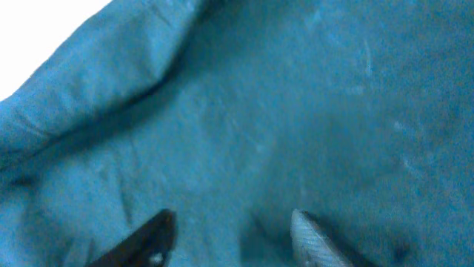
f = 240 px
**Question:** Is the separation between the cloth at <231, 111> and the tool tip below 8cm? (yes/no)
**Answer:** no

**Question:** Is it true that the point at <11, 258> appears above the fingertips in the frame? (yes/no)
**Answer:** no

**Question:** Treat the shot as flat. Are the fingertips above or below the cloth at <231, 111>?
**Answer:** below

